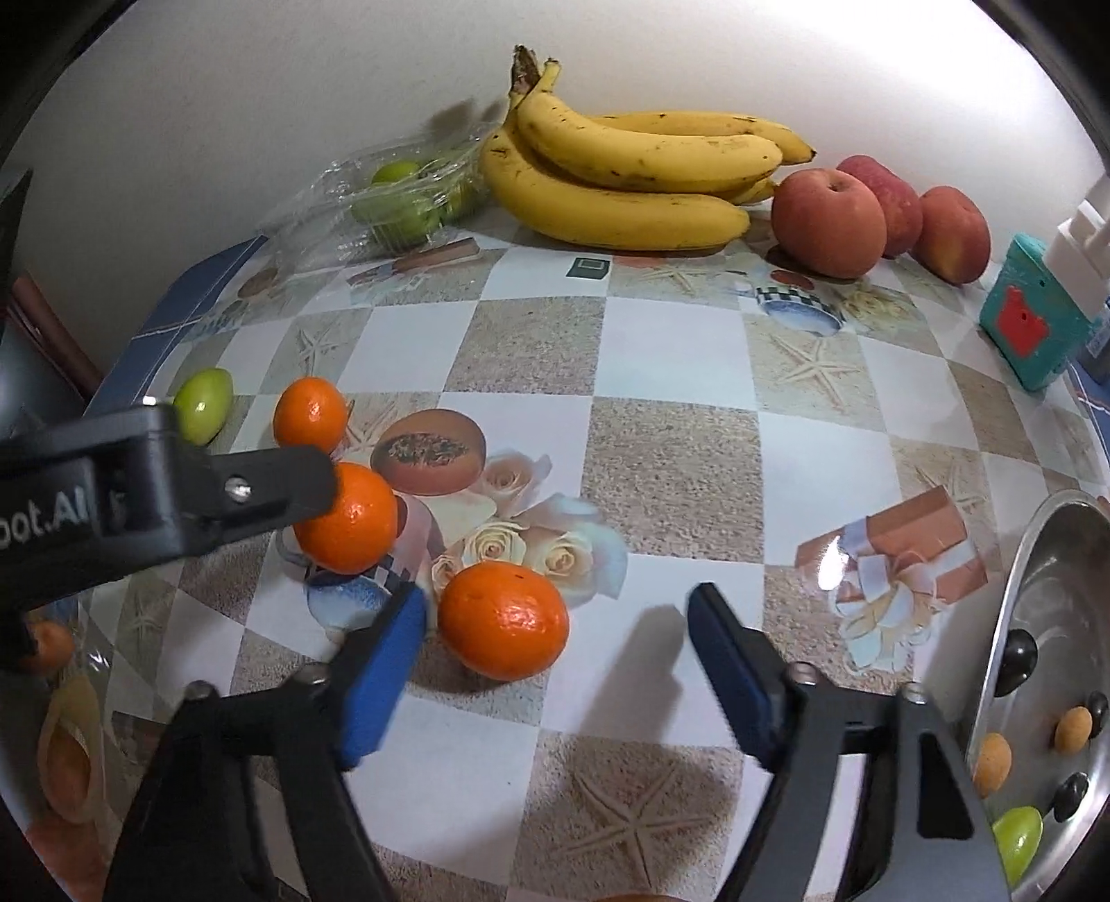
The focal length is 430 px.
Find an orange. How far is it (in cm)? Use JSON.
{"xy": [503, 615], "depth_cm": 10.2}
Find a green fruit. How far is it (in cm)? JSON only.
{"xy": [202, 402], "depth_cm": 17.7}
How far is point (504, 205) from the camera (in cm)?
22.0
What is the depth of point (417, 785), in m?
0.108
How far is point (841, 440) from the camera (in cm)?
14.4
